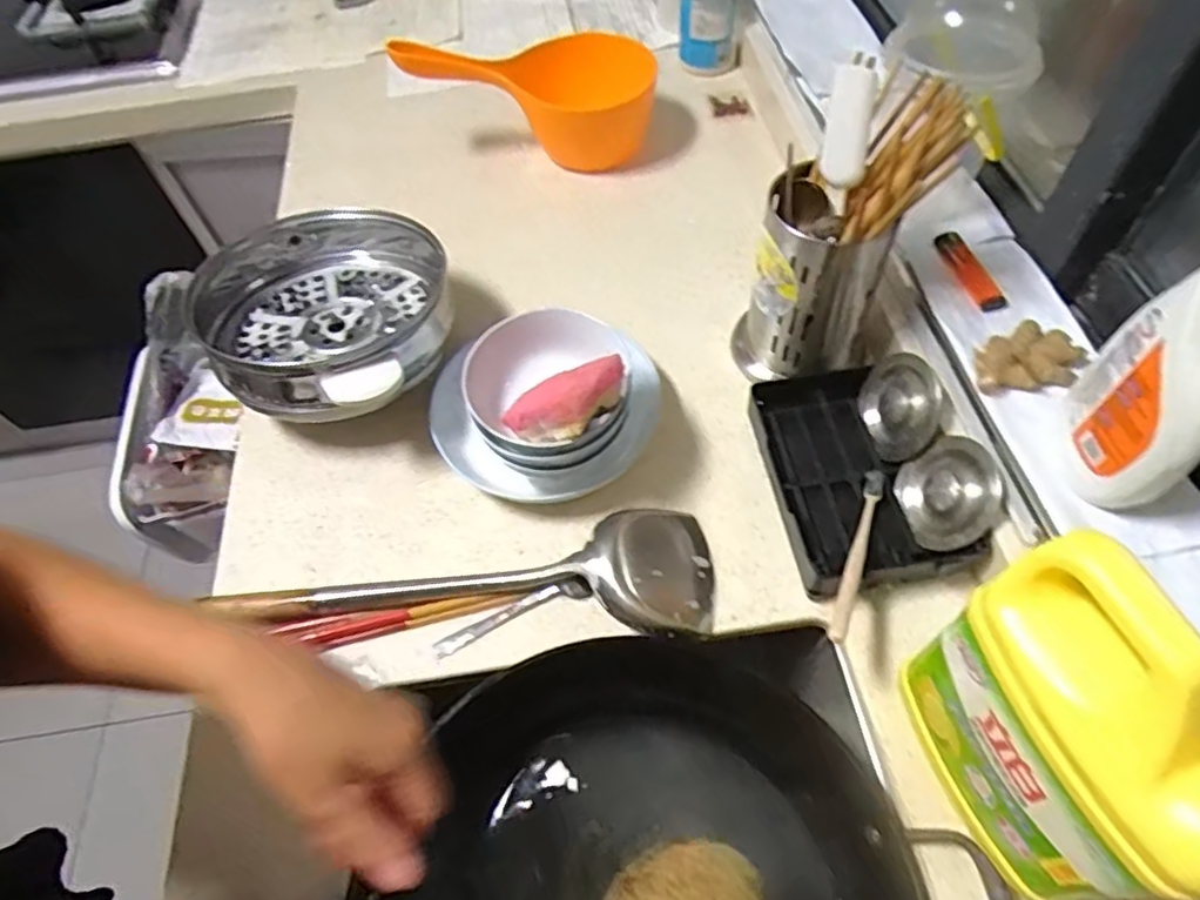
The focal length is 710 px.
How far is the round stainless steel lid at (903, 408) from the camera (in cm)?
56.5
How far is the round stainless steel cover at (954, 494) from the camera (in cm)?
52.5
